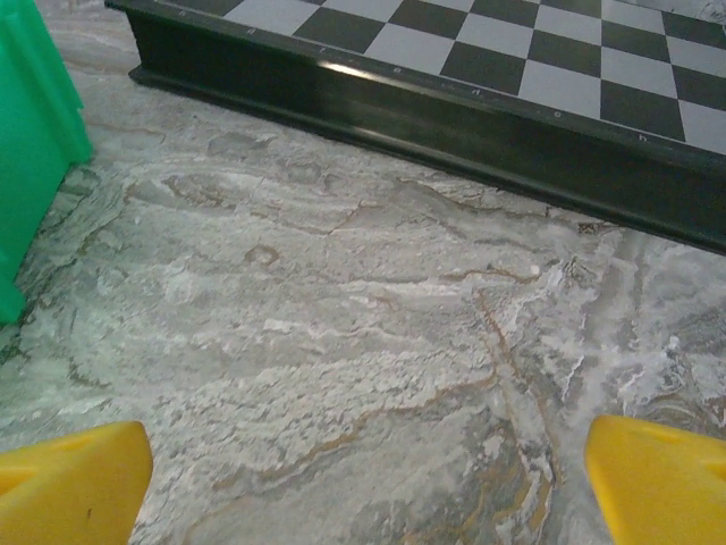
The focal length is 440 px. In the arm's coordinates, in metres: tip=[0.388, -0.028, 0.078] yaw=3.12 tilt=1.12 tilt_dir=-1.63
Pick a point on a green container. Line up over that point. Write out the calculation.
Green container: at (43, 139)
Where the gripper would land: (354, 503)
Error right in the picture ≈ -0.134 m
Error up in the picture ≈ 0.131 m
Picture right, in the arm's axes = (cos(yaw), sin(yaw)) = (cos(3.12), sin(3.12)) = (-1.000, 0.022)
Picture up, in the arm's axes = (-sin(yaw), cos(yaw)) = (-0.022, -1.000)
Move = error right × picture right + error up × picture up = -0.134 × (-1.000, 0.022) + 0.131 × (-0.022, -1.000) = (0.131, -0.134) m
New position = tip + move = (0.388, -0.028) + (0.131, -0.134) = (0.519, -0.162) m
Length of the move = √(0.131² + (-0.134)²) = 0.187 m
Lined up before the move (within 0.02 m)? 0.187 ≥ 0.02, so no
